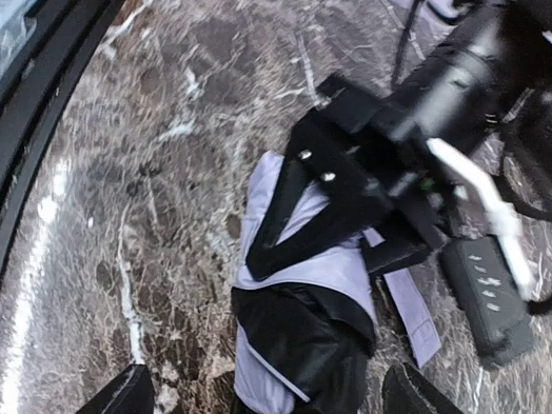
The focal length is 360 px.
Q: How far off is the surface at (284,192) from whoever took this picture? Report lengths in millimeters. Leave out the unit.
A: 174
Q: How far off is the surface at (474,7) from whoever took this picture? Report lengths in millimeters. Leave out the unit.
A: 161
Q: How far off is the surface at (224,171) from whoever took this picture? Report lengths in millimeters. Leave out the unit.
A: 237
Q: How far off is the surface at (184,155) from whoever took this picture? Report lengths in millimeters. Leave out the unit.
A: 230
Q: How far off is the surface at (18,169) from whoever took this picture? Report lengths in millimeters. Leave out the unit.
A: 177
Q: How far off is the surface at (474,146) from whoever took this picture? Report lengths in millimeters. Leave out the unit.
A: 161
